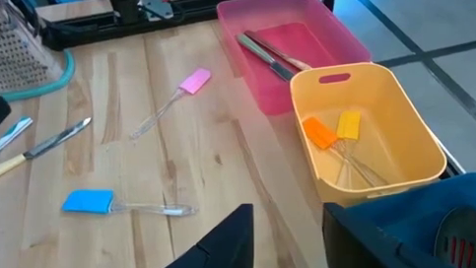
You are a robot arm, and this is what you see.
Compared with the jaws, the red-and-black slotted spoon at pixel (471, 248) is off to the right.
The fingertips would draw level with the red-and-black slotted spoon at pixel (471, 248) after a forward move of 19.6 centimeters.
The vertical component of the red-and-black slotted spoon at pixel (471, 248)'s offset from the gripper axis, in the wrist image, is 14.9 centimeters down.
